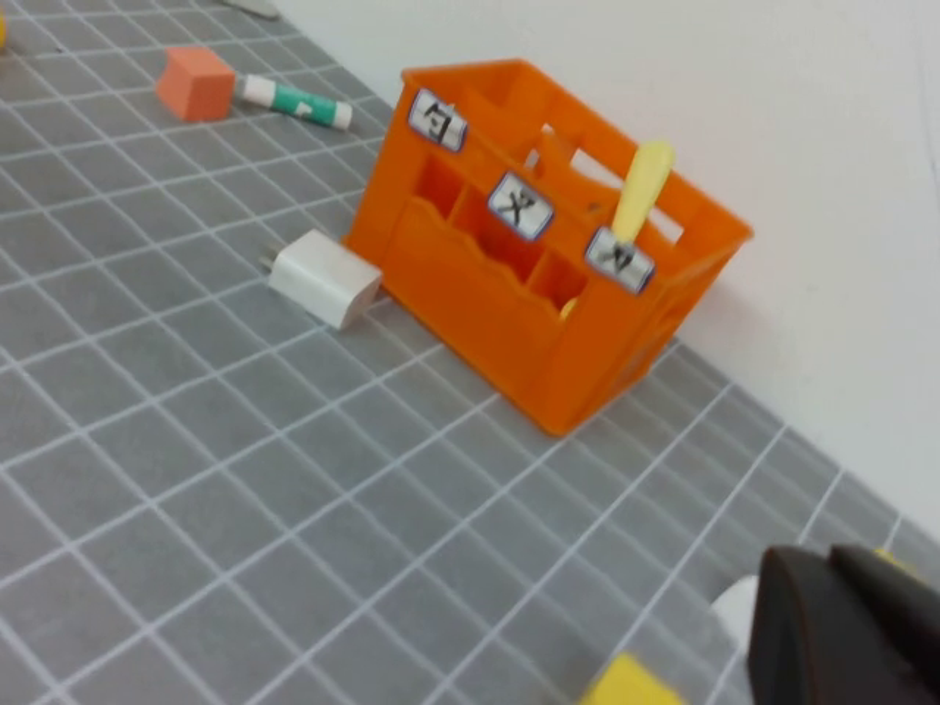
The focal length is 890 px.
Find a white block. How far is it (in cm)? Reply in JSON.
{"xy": [315, 270], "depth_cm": 50.4}
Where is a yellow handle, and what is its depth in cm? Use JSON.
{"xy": [654, 160], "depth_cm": 47.4}
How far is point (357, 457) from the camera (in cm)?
44.9
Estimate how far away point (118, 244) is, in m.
0.48
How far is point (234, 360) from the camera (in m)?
0.46
